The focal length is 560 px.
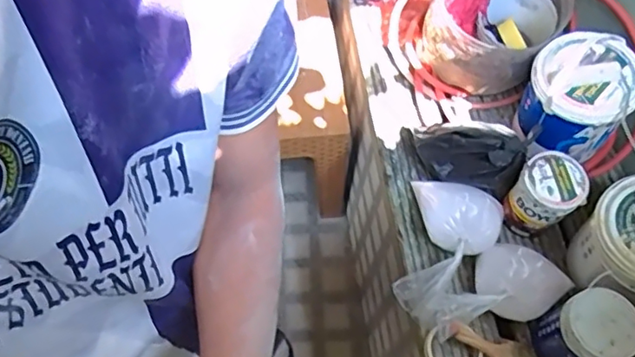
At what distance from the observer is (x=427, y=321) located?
0.932 m

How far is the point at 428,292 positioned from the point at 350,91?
0.557 m

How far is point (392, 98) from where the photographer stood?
1.174 m

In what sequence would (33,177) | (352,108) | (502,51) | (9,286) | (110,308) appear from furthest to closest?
(352,108)
(502,51)
(110,308)
(9,286)
(33,177)

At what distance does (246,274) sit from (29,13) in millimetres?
258

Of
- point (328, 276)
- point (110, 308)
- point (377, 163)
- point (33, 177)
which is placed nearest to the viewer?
point (33, 177)

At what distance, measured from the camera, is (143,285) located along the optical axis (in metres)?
0.401

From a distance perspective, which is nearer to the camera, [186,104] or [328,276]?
[186,104]

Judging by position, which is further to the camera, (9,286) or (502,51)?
(502,51)

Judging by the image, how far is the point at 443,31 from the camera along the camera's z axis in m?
1.045

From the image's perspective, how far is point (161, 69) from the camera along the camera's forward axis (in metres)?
0.320

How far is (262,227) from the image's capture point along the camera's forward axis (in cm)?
44.4

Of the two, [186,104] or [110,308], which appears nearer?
[186,104]

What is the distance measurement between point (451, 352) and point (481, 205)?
25.7cm

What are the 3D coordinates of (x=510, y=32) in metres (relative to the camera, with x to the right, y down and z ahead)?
(0.357, -0.270, 1.040)

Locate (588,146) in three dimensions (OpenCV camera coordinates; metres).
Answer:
(0.496, -0.060, 1.030)

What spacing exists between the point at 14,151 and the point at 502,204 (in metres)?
0.929

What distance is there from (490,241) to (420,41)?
447 mm

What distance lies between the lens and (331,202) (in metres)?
1.569

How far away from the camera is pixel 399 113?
3.804ft

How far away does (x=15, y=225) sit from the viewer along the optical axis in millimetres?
285

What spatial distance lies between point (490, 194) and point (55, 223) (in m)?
0.863

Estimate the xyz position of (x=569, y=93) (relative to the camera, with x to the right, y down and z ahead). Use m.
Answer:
(0.434, -0.147, 0.970)
